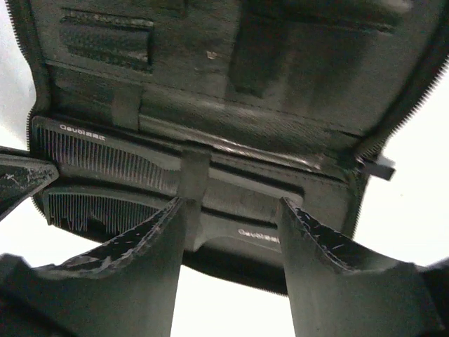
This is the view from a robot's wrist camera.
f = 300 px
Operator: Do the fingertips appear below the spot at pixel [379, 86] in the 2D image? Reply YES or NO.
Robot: YES
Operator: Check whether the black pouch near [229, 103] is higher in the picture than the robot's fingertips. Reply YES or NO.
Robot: YES
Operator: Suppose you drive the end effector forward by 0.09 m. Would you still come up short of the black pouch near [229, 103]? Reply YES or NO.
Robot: NO
